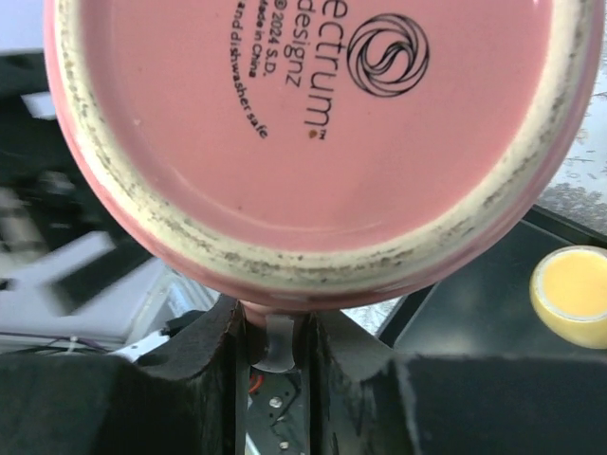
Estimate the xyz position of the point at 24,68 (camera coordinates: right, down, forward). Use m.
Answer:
(-0.140, -0.080, 0.196)

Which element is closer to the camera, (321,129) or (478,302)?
(321,129)

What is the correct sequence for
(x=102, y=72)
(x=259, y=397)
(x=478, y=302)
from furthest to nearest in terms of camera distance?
(x=259, y=397), (x=478, y=302), (x=102, y=72)

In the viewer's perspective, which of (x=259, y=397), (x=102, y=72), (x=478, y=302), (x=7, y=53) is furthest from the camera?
(x=259, y=397)

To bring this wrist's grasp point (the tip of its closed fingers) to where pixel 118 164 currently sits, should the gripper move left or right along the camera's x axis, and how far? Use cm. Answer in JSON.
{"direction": "left", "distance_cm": 1.9}

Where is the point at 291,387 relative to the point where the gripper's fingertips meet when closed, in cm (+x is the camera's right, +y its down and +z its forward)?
(-0.7, 19.6, 40.2)

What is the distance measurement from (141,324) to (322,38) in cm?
85.7

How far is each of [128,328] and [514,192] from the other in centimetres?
90.6

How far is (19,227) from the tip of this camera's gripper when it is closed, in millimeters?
152

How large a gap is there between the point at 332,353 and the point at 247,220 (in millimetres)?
31

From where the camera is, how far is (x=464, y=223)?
0.216ft

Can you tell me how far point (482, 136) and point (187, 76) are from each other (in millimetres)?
47

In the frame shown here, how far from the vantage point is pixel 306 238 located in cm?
6.6

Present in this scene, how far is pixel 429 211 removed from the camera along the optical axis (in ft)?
0.218

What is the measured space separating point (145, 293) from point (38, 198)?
26.06 inches

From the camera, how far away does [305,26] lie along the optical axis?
63 millimetres

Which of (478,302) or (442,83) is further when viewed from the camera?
(478,302)

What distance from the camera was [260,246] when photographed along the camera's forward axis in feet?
0.214

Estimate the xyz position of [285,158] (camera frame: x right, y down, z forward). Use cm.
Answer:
(-0.3, -1.1, 6.5)

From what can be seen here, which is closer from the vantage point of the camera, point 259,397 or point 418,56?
point 418,56

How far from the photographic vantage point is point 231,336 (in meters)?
0.087

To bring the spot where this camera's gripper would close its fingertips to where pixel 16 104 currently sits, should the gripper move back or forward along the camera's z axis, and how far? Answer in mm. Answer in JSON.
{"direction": "forward", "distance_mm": 52}

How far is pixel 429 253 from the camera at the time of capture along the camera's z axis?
0.220 ft

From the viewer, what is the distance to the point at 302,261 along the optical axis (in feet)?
0.216

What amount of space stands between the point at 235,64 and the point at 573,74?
2.02 inches

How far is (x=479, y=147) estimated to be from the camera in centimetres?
6.6

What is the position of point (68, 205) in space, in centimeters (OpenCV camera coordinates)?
(-13.5, -1.3, 22.6)
